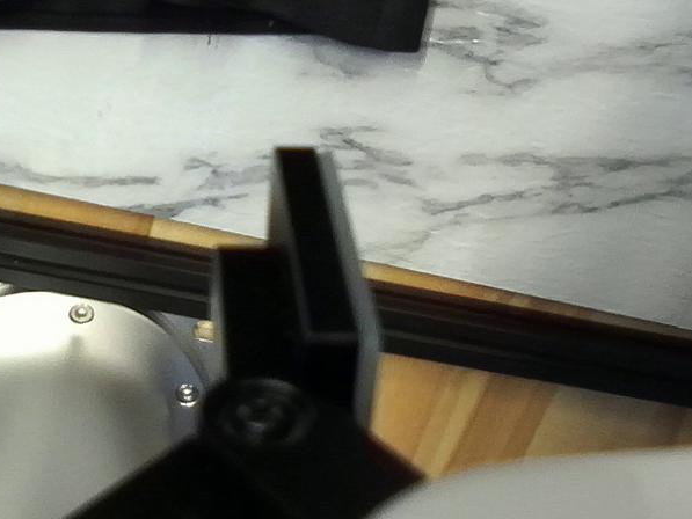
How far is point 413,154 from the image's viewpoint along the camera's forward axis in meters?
0.448

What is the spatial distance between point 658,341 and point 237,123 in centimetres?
19.6

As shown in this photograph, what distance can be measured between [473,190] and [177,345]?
125 mm

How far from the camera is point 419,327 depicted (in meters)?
0.476

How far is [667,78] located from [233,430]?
37.3cm

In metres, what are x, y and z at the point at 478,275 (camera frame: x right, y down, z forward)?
(0.049, 0.005, 0.481)

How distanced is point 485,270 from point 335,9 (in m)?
0.128

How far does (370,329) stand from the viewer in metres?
0.116

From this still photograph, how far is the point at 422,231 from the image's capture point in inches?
18.37

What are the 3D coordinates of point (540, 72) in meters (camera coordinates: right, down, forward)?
(0.067, -0.066, 0.439)

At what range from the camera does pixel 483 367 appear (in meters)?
0.491

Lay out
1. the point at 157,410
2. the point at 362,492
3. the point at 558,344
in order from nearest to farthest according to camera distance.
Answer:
the point at 362,492
the point at 157,410
the point at 558,344

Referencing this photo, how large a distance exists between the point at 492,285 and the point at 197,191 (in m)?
0.122

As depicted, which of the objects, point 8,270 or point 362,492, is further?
point 8,270

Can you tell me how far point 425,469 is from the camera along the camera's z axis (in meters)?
0.540

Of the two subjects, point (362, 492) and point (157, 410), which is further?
point (157, 410)

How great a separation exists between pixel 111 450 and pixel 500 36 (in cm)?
19.2

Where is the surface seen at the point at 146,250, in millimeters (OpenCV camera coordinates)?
(-75, -3, 452)

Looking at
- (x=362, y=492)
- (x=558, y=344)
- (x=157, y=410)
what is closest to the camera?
(x=362, y=492)

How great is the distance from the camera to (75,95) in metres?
0.412

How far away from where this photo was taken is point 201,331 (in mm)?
471

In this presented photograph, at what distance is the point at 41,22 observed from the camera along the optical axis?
390mm
